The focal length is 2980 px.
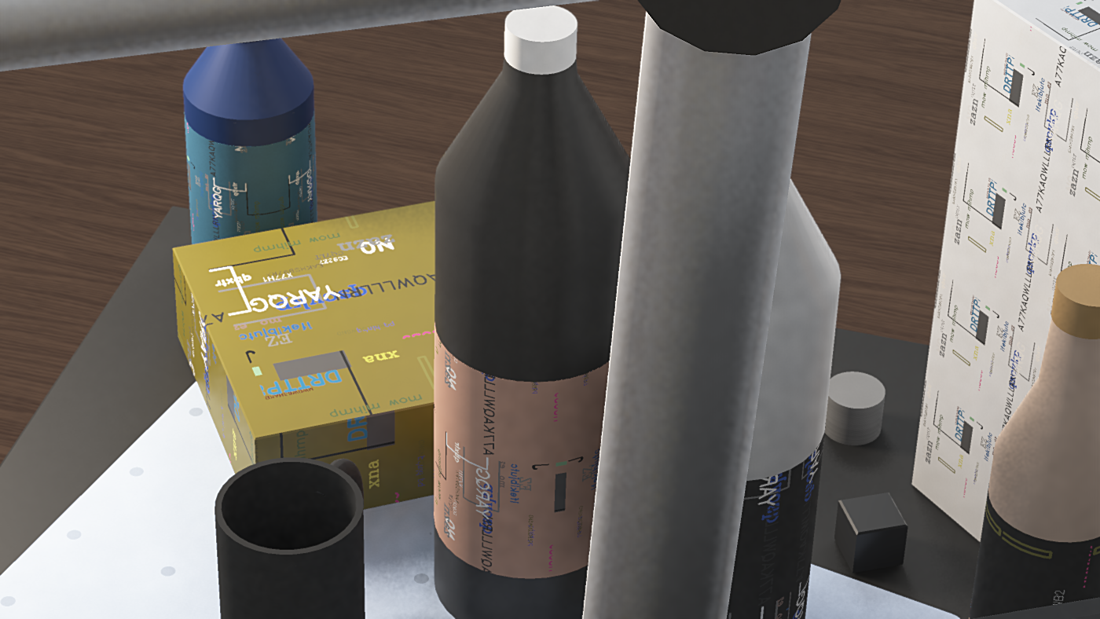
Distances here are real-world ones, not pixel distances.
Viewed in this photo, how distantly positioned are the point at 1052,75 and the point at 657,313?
0.45 m

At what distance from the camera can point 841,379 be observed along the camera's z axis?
151.9 cm

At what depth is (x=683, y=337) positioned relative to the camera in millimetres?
896

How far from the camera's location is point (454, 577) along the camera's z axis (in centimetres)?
138.8

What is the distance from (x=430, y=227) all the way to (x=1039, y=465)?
0.41m

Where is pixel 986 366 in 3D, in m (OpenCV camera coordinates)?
(0.206, 0.027, 1.404)

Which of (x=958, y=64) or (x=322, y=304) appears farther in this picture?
(x=958, y=64)

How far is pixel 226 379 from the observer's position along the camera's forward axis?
145.4 cm

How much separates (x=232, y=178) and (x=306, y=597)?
1.064ft

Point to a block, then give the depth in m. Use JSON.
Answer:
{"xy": [870, 532], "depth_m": 1.423}

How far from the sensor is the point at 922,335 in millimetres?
3121

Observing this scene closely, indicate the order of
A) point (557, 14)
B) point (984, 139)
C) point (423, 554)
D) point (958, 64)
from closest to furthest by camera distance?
point (557, 14) → point (984, 139) → point (423, 554) → point (958, 64)

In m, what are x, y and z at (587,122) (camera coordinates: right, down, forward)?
(0.016, -0.079, 1.254)

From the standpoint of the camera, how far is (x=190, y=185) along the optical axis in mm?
1582

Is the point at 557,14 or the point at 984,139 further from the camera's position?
the point at 984,139

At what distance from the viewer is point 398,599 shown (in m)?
1.41

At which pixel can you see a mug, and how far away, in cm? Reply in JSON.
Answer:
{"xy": [291, 521], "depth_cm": 135.4}

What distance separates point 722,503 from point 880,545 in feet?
1.64

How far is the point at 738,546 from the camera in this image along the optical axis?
127.0 centimetres
